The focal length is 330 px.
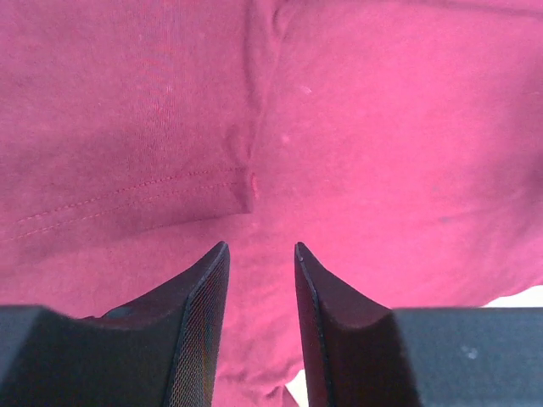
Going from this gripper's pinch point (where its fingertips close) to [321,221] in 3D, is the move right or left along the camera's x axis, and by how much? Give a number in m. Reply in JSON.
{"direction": "right", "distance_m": 0.037}

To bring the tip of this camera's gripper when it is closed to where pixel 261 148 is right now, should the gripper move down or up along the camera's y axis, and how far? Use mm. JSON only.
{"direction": "up", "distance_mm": 48}

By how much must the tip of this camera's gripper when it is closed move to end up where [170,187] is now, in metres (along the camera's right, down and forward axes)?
(-0.047, -0.027, 0.019)

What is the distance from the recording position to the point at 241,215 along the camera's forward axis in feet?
0.631

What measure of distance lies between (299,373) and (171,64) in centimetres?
24.7

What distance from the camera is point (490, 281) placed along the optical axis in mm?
331

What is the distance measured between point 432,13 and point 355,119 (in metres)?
0.072

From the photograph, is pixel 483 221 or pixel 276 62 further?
pixel 483 221

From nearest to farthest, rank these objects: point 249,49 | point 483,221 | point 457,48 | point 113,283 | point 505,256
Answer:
1. point 249,49
2. point 113,283
3. point 457,48
4. point 483,221
5. point 505,256

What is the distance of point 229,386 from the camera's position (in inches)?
9.98

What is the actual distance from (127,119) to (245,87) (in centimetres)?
5.7

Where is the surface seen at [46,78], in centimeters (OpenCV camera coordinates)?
(-9.0, -5.2, 13.0)

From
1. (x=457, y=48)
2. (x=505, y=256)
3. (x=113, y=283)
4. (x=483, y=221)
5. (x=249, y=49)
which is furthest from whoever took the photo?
(x=505, y=256)

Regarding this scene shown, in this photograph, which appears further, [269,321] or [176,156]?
[269,321]

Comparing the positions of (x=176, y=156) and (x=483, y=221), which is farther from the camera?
(x=483, y=221)

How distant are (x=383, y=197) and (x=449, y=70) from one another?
90mm

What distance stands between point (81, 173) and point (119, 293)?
7.2 centimetres

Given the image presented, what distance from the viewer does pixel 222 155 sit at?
17.2 centimetres

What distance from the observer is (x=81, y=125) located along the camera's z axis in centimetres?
14.2

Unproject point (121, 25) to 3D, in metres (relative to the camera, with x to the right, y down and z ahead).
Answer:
(-0.062, -0.074, 0.133)

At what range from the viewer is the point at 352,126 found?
0.644 ft

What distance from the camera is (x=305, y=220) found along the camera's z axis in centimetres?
21.2

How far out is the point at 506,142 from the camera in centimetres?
26.1

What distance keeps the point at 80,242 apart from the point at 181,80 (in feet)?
0.306

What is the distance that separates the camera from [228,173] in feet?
0.584

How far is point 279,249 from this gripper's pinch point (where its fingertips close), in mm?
66

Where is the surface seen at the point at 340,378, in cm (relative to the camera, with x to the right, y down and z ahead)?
(1.5, 3.8, 7.4)
